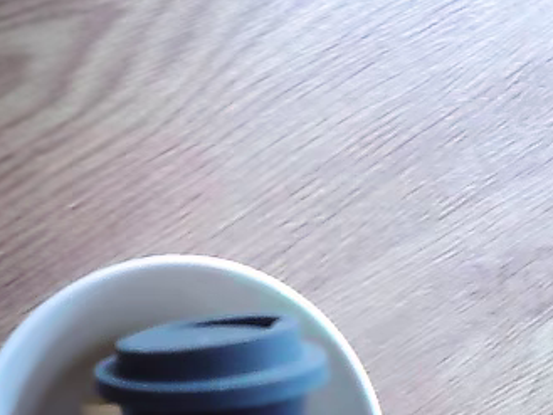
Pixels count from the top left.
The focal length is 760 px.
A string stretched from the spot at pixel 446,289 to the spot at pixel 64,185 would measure 12.7 cm.
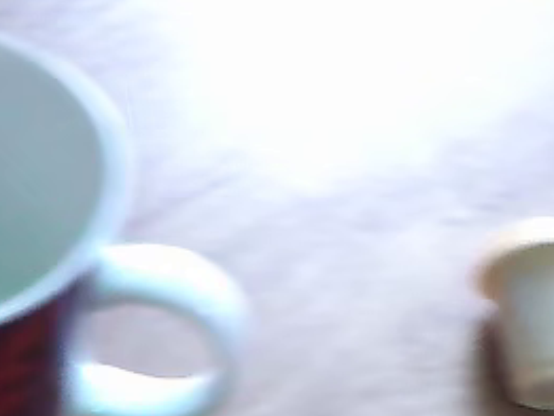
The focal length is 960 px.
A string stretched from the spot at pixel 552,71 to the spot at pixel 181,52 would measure 13.8 cm.
